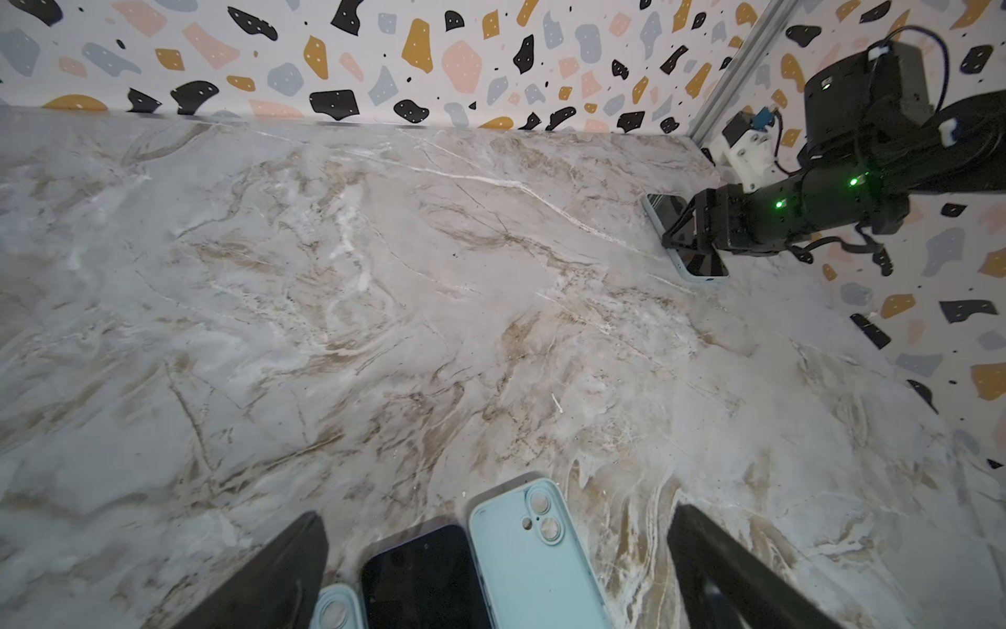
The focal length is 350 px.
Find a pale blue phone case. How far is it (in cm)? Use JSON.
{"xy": [539, 584], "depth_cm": 24.5}
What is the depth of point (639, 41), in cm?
53.9
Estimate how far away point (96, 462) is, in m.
0.223
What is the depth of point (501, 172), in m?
0.479
